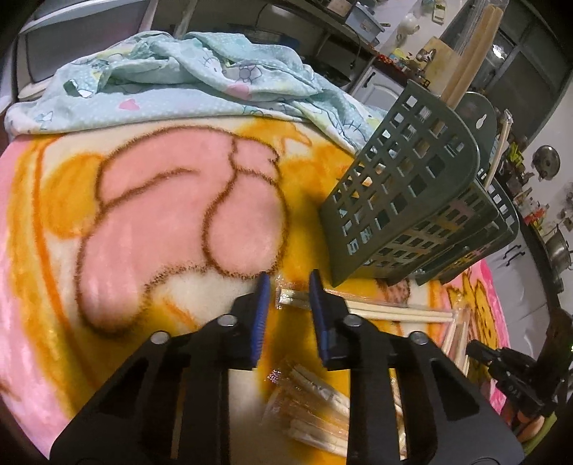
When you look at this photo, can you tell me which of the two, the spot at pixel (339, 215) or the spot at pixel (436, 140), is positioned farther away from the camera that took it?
spot at pixel (339, 215)
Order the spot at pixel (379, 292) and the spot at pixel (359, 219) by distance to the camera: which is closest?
spot at pixel (359, 219)
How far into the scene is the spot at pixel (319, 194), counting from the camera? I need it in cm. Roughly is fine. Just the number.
19
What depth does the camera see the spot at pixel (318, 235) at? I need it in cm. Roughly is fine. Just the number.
16
